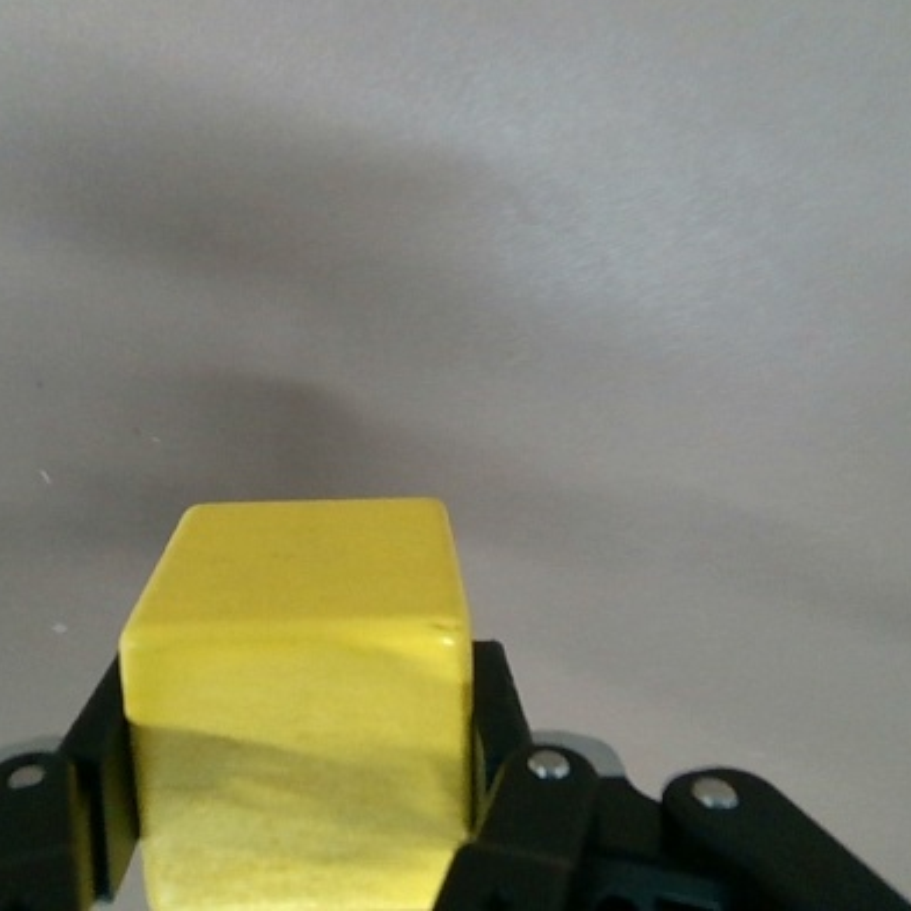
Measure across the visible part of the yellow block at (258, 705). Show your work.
Physical span: about 5.0 cm
Edge pixels: (126, 705), (468, 705)
Span in pixels = 468 - 126 = 342 px
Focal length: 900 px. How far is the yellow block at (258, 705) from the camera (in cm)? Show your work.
Depth = focal length * physical span / span in pixels = 900 * 5.0 / 342 = 13.2 cm
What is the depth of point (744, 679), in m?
0.268
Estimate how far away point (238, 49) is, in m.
0.241
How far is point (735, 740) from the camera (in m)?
0.272
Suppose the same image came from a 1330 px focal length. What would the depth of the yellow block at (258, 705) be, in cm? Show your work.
Depth = focal length * physical span / span in pixels = 1330 * 5.0 / 342 = 19.4 cm
